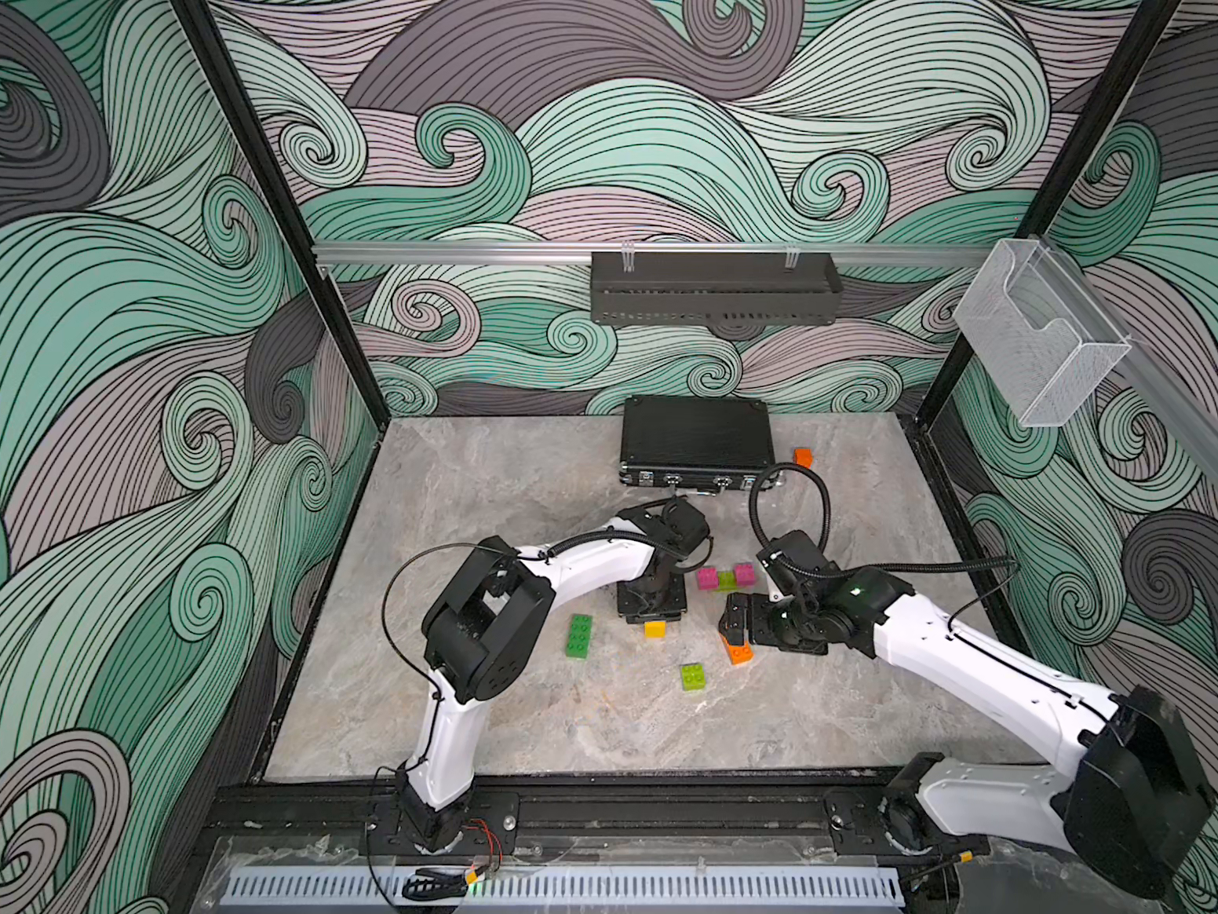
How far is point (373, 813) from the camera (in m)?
0.750
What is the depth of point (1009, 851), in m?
0.726
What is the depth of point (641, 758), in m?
0.807
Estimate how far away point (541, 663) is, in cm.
89.6
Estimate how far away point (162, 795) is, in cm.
68.8
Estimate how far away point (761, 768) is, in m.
0.805
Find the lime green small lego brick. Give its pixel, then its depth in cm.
(692, 676), 86.3 cm
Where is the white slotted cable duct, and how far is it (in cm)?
(710, 885), 71.1 cm
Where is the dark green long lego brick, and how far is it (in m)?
(581, 631), 0.911 m
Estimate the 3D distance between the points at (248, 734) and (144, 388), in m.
0.518
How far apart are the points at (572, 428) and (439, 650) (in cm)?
73.7
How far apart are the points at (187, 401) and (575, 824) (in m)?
0.746
